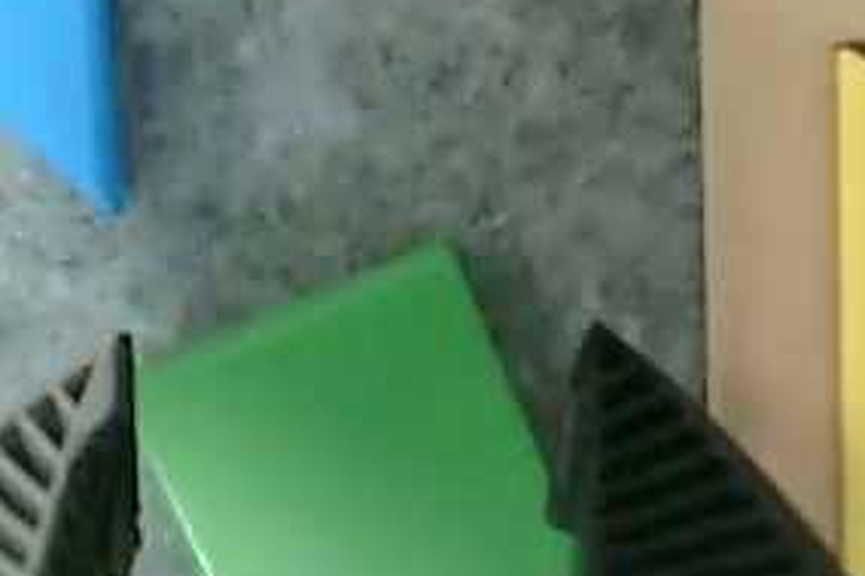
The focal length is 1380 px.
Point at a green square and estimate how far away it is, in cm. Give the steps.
Position in the image: (339, 449)
Opposite edges: (193, 546), (515, 409)
Apparent size = √((515 − 193)² + (546 − 409)²) = 350 px
Physical size ≈ 3.2 cm
Distance = focal length × physical size / apparent size = 1380 × 3.2 / 350 = 12.6 cm
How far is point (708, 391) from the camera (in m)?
0.128
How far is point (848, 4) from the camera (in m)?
0.115
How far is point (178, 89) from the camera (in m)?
0.127
